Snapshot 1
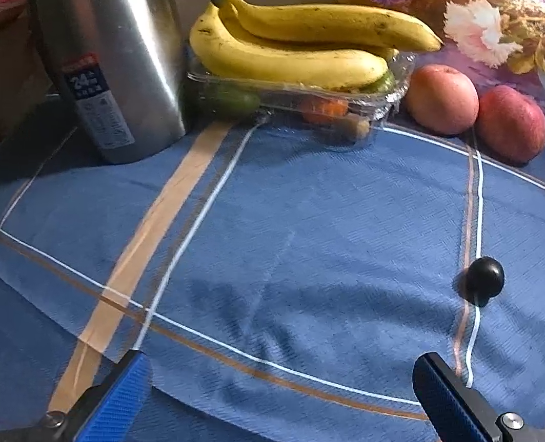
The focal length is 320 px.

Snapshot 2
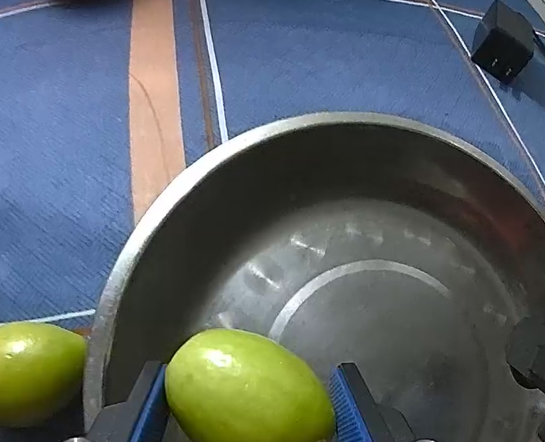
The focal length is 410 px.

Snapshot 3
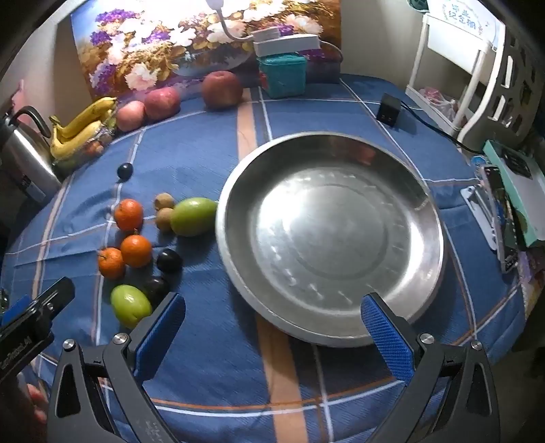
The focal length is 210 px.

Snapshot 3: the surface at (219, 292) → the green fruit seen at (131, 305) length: 3.4in
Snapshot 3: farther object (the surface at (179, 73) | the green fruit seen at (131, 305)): The surface at (179, 73)
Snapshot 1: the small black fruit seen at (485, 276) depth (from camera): 6.5in
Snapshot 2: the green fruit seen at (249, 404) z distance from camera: 3.6in
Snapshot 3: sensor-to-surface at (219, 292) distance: 7.2in
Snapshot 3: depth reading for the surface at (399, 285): 6.8in
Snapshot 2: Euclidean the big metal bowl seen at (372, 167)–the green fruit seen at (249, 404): 5.1in
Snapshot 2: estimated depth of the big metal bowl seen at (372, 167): 7.4in
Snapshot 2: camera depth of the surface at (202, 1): 9.6in
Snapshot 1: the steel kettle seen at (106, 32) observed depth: 7.0in
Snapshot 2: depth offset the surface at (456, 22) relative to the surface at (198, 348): 7.8in
